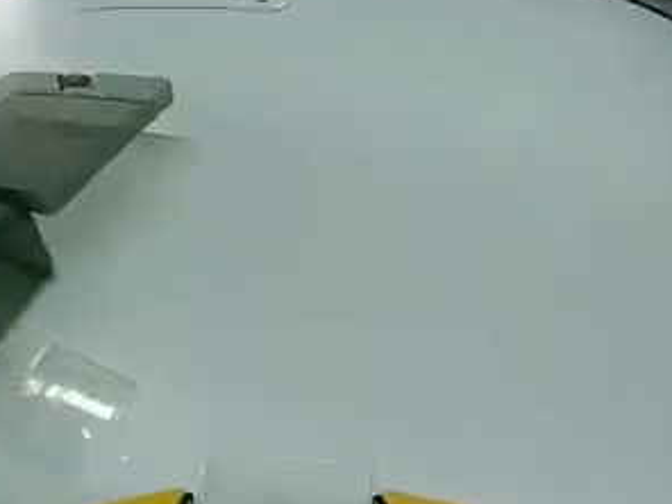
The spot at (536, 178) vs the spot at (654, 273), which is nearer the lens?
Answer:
The spot at (654, 273)
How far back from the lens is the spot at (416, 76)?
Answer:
~36.3cm
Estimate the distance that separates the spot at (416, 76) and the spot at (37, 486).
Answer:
~36.5cm
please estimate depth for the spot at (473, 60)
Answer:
~39.8cm
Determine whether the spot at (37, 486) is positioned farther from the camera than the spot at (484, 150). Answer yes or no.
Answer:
No
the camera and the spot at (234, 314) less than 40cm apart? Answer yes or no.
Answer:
Yes
